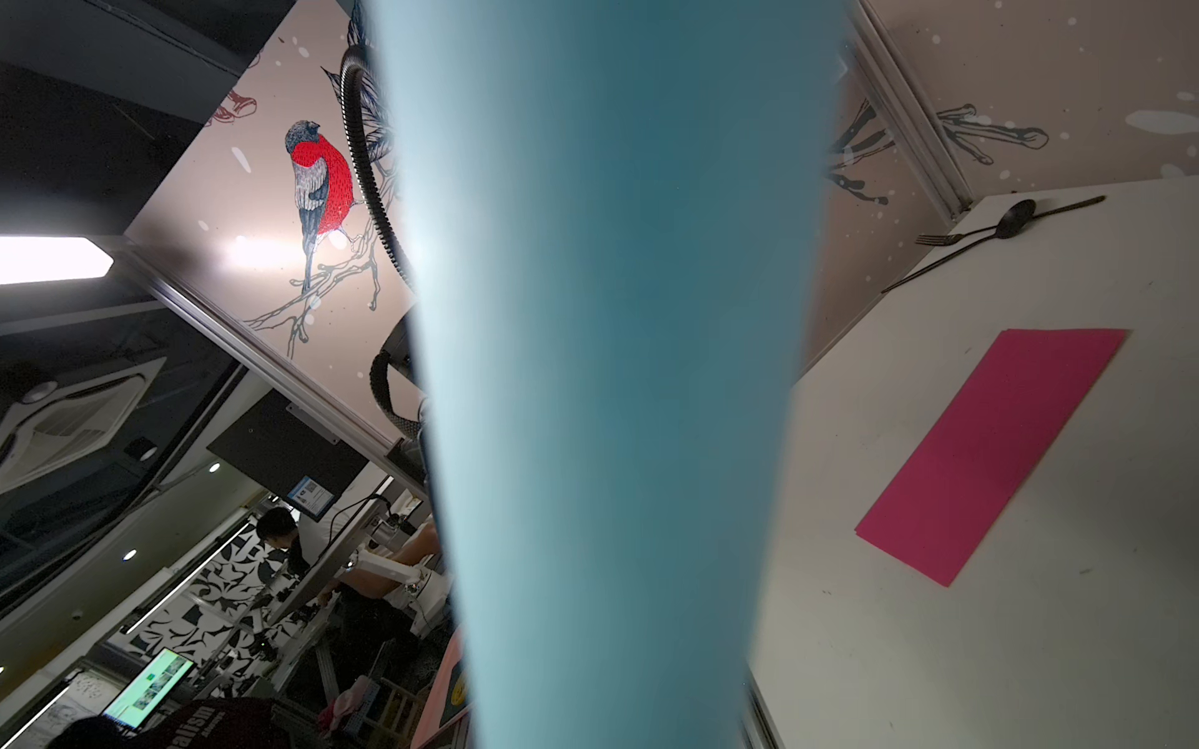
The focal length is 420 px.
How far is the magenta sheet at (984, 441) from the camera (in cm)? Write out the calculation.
True span ≈ 29.7 cm
Edge pixels: (900, 560), (1065, 330)
Span in the image = √((1065 - 900)² + (560 - 330)²) = 283 px
Distance = focal length · true span / span in the image = 420 · 29.7 / 283 = 44.1 cm
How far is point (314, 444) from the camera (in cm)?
85.6
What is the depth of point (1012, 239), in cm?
59.2
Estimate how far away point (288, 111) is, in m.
0.636
